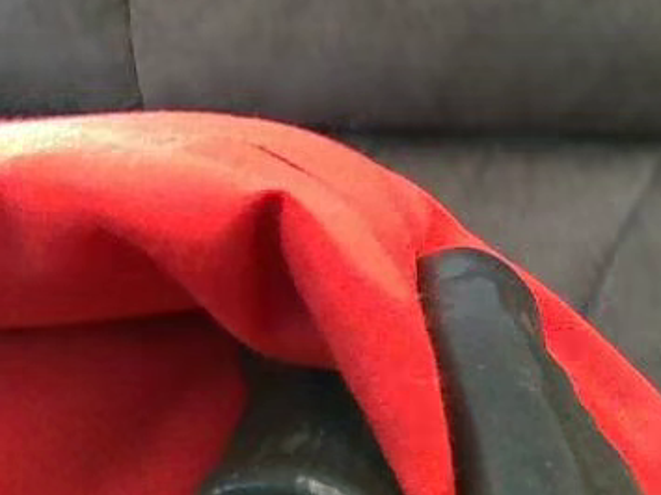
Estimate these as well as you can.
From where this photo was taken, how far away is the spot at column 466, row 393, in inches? Looks like 2.5 in.
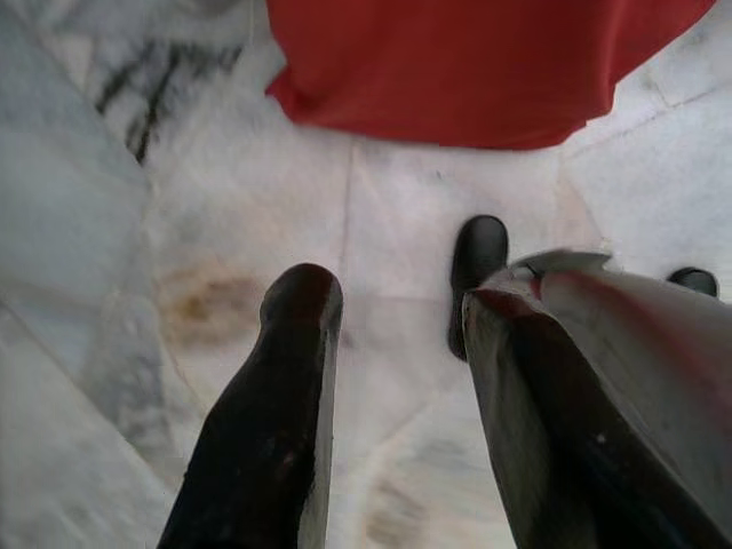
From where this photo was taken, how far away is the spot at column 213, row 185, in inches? Looks like 24.0 in.
